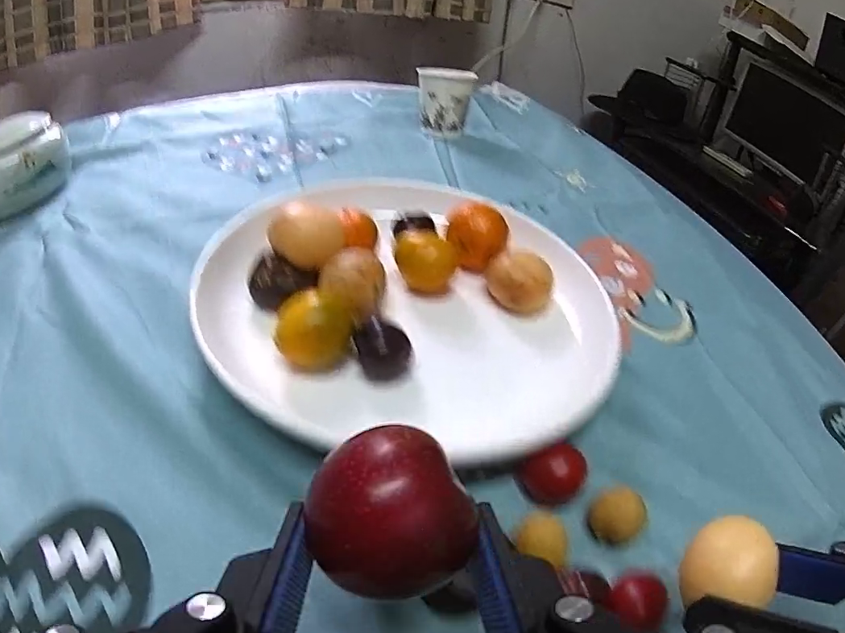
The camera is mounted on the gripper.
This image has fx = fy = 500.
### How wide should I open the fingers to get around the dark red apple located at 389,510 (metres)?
That'd be about 0.037 m.

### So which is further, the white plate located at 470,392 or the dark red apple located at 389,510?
The farther one is the white plate.

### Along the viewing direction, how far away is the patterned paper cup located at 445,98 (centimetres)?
Depth: 50.9 cm.

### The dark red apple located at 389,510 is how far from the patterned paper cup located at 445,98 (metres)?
Looks like 0.553 m.

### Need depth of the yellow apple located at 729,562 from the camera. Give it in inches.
4.8 in, roughly.

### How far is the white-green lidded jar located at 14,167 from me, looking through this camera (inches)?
13.6 in from the camera.

